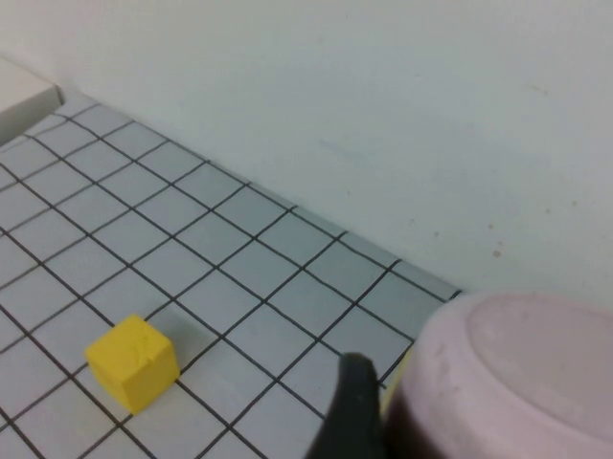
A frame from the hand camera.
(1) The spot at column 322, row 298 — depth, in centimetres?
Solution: Approximately 39.2cm.
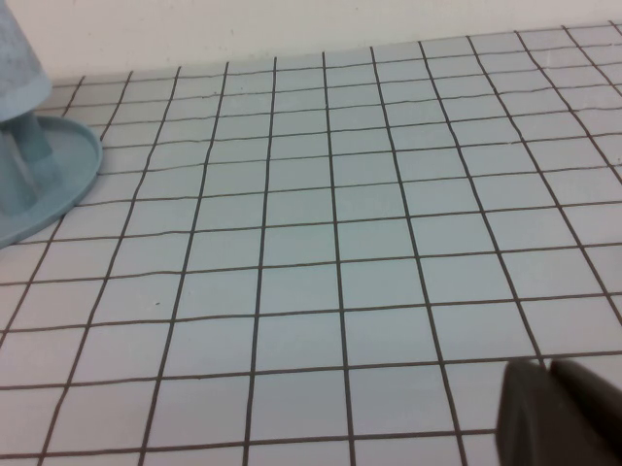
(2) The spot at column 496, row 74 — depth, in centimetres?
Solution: Approximately 46.4cm.
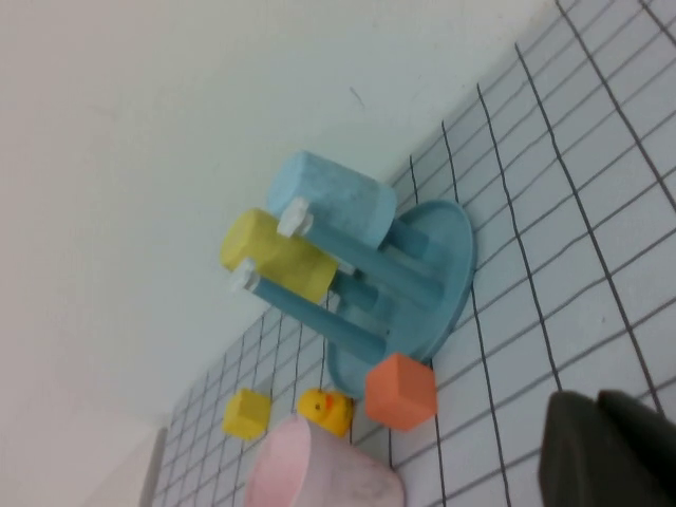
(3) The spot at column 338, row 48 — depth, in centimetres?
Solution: Approximately 50.6cm.
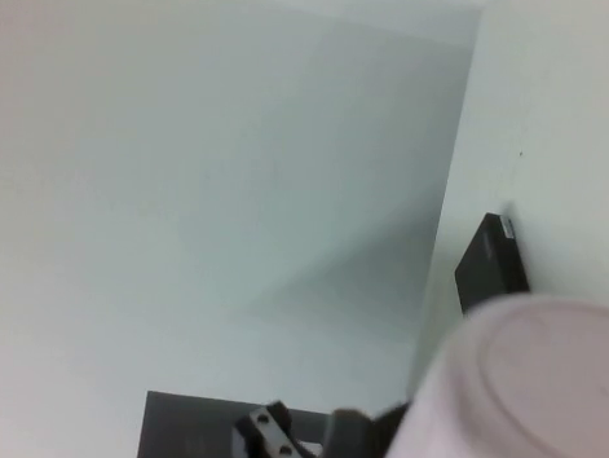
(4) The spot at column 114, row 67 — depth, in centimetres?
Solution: Approximately 99.2cm.
